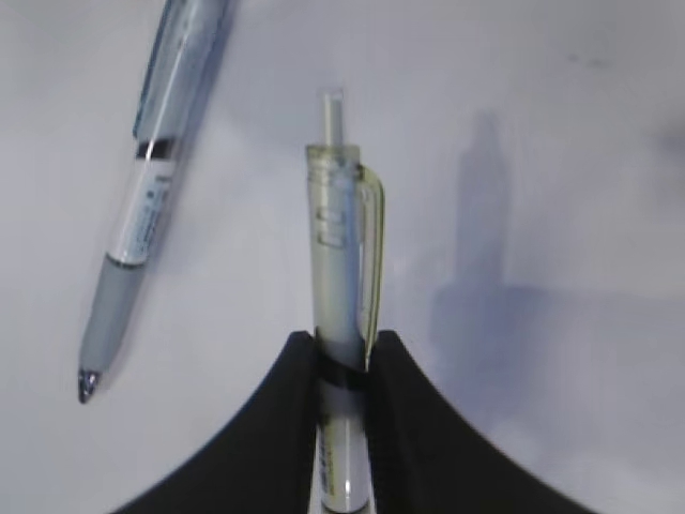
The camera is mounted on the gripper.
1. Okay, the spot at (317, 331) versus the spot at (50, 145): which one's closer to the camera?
Weighing the spot at (317, 331) against the spot at (50, 145) for camera distance, the nearer is the spot at (317, 331).
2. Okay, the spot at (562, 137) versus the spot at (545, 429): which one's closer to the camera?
Weighing the spot at (562, 137) against the spot at (545, 429) for camera distance, the nearer is the spot at (562, 137).
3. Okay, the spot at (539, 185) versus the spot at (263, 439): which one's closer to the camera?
Weighing the spot at (539, 185) against the spot at (263, 439) for camera distance, the nearer is the spot at (263, 439).
